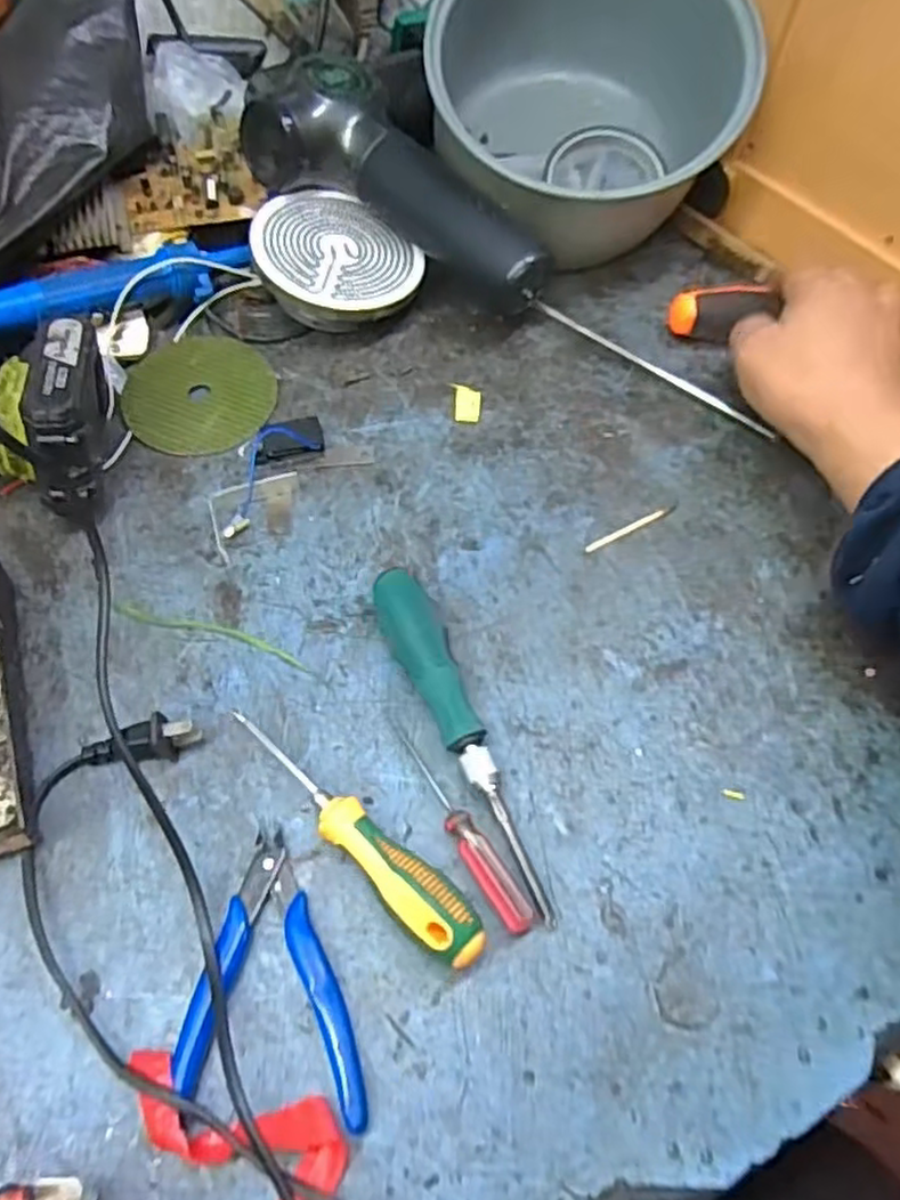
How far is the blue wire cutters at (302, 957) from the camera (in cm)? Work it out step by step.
Edge pixels: (262, 829), (361, 1135)
Actual span parallel to the image plane ≈ 13.9 cm
Apparent span = √((361 - 262)² + (1135 - 829)²) = 322 px
Focal length ≈ 800 px
Depth = focal length × actual span / apparent span = 800 × 13.9 / 322 = 34.5 cm
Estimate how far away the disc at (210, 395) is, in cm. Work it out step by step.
Edge pixels: (122, 395), (278, 395)
Actual span parallel to the image plane ≈ 10.4 cm
Apparent span = 278 - 122 = 156 px
Depth = focal length × actual span / apparent span = 800 × 10.4 / 156 = 53.3 cm
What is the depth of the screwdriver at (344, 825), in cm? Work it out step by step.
Edge pixels: (232, 713), (478, 959)
Actual span parallel to the image plane ≈ 16.0 cm
Apparent span = √((478 - 232)² + (959 - 713)²) = 348 px
Depth = focal length × actual span / apparent span = 800 × 16.0 / 348 = 36.8 cm
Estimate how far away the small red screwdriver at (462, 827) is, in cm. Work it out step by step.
Edge pixels: (390, 719), (527, 932)
Actual span parallel to the image plane ≈ 11.9 cm
Apparent span = √((527 - 390)² + (932 - 719)²) = 253 px
Depth = focal length × actual span / apparent span = 800 × 11.9 / 253 = 37.6 cm
